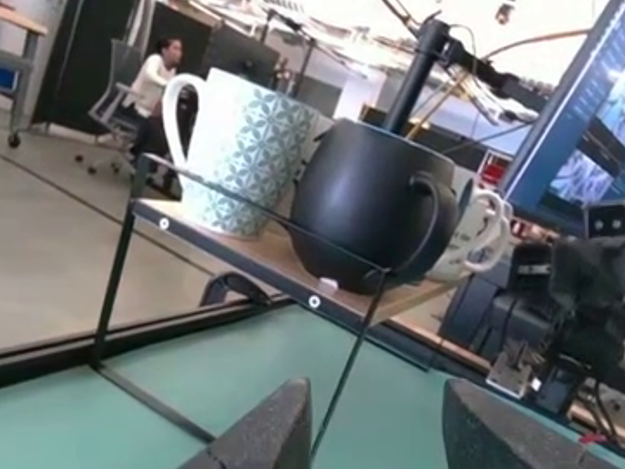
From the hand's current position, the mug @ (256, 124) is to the left.
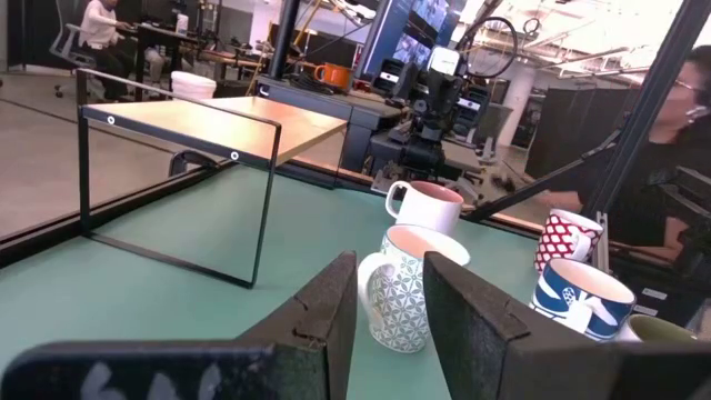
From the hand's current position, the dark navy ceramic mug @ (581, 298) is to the right.
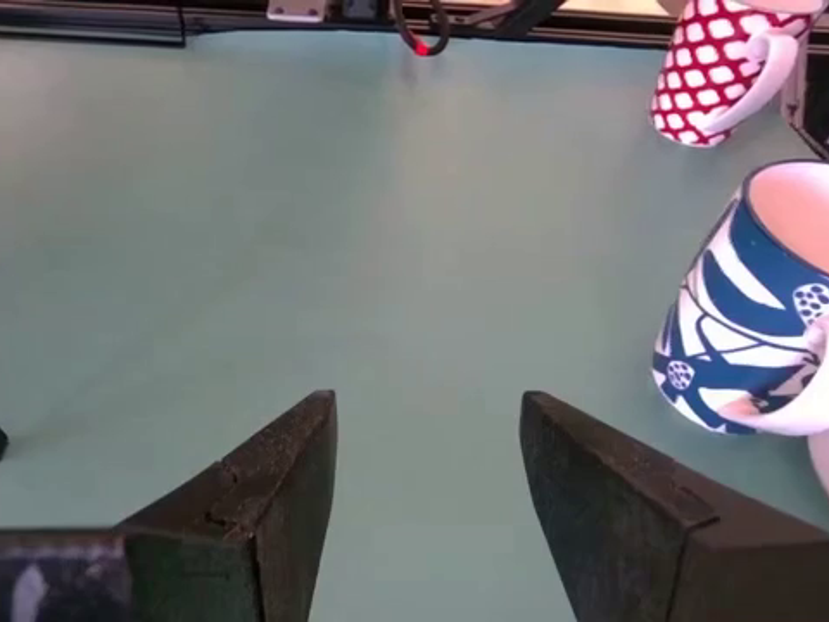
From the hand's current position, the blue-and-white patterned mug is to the right.
